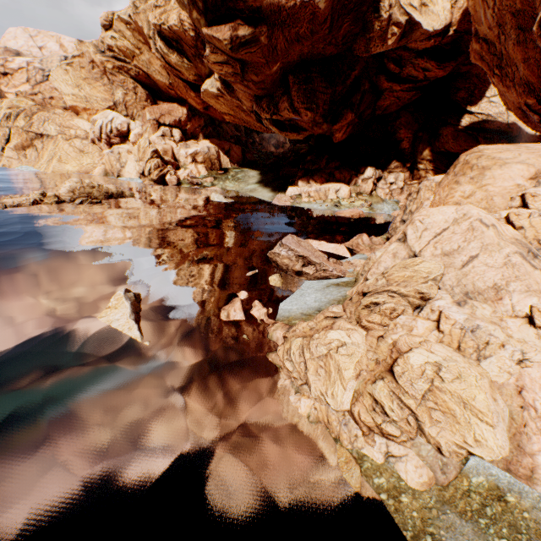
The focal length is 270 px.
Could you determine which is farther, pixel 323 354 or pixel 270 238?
pixel 270 238

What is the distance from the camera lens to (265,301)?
14406 mm

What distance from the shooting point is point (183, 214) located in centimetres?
3169

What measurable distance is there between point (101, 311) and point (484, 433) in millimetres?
14050

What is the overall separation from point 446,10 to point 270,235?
106 feet

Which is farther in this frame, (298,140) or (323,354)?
(298,140)

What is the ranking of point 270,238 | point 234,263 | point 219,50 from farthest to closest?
point 219,50, point 270,238, point 234,263

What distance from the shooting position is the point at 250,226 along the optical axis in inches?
1149

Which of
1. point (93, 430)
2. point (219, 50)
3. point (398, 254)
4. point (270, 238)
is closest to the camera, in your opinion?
point (93, 430)

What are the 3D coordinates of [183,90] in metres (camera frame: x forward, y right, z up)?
(56.25, -18.02, 37.53)

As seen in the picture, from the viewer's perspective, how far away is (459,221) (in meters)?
8.86

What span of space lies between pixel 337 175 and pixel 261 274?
35.7 m

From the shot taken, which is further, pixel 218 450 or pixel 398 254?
pixel 398 254

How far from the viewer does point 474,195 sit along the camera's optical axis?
11.5 meters

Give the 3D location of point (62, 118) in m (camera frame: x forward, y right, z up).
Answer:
(66.31, -51.08, 37.20)

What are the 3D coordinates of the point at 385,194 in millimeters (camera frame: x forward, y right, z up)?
(46781, 19809, 13084)

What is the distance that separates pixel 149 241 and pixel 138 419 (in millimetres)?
16918

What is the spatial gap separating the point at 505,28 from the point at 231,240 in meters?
32.5

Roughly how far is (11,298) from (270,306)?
12262 millimetres

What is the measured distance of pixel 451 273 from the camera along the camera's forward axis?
848 centimetres

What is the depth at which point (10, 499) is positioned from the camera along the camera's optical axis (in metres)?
5.75

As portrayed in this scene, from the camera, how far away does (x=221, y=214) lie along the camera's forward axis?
33438 millimetres

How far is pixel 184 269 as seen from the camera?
685 inches
